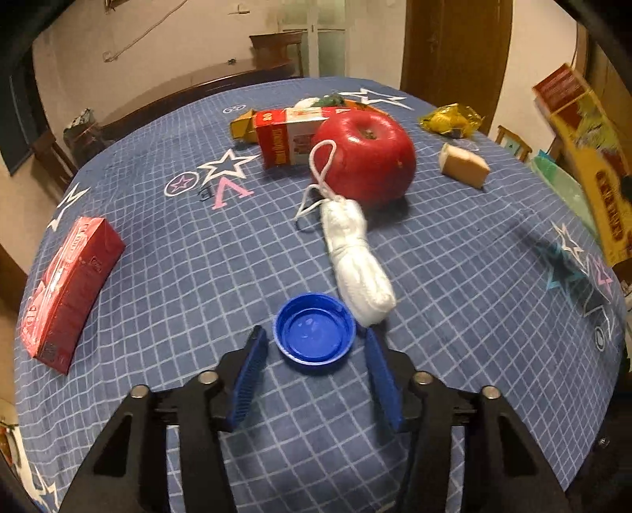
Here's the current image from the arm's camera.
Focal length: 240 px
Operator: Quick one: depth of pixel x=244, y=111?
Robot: 13.4 inches
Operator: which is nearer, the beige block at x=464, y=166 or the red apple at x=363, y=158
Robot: the red apple
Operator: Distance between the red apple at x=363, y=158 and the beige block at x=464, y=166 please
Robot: 5.8 inches
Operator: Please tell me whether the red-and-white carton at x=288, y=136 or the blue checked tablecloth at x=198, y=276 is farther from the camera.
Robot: the red-and-white carton
